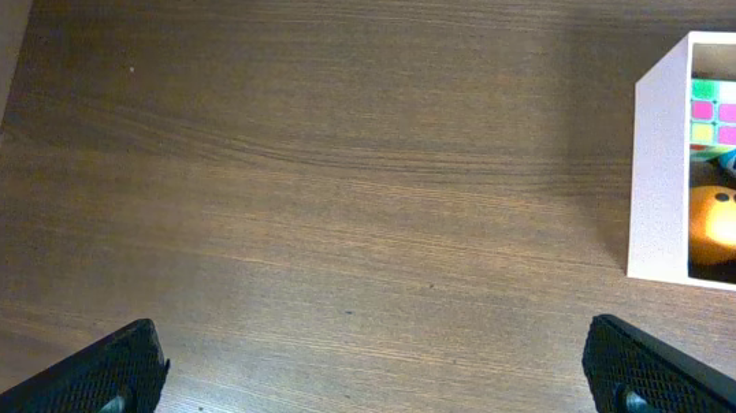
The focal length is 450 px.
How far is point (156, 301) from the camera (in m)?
0.473
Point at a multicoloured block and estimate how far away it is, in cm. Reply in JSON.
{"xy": [716, 95], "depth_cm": 36.1}
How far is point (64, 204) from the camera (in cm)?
51.2
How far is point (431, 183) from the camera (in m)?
0.447
